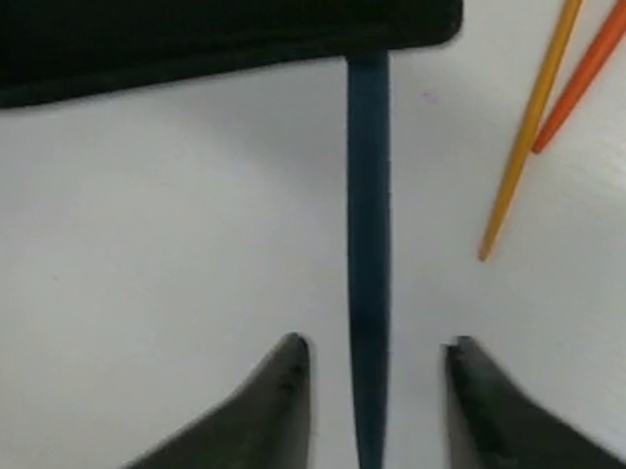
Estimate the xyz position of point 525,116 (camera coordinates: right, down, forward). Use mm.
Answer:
(79, -44, 285)

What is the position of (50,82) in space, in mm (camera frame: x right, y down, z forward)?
(-32, -19, 100)

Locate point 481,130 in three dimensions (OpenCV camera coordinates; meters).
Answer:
(0.065, -0.040, 0.294)

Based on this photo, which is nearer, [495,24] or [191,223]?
[495,24]

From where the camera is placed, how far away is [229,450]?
9.2 cm

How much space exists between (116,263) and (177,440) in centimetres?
27.5

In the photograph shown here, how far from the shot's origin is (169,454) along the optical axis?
0.092 metres

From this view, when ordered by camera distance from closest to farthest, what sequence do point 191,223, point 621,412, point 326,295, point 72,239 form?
point 621,412 → point 326,295 → point 191,223 → point 72,239

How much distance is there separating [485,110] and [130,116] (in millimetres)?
160

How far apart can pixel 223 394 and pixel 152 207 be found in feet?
0.287

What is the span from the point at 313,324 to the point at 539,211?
10.3 centimetres

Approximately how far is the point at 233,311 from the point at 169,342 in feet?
0.114

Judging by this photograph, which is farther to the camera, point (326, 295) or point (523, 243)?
point (326, 295)

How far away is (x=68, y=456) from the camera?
0.372 m

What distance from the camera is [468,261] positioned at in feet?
0.974

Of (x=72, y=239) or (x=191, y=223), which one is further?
(x=72, y=239)

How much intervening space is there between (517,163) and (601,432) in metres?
0.104

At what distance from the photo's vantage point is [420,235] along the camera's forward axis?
0.304 m

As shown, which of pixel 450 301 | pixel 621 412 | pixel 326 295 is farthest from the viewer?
pixel 326 295

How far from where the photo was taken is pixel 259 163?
33.2 centimetres

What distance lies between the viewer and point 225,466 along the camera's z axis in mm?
86

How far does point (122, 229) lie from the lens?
359mm

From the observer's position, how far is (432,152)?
302mm
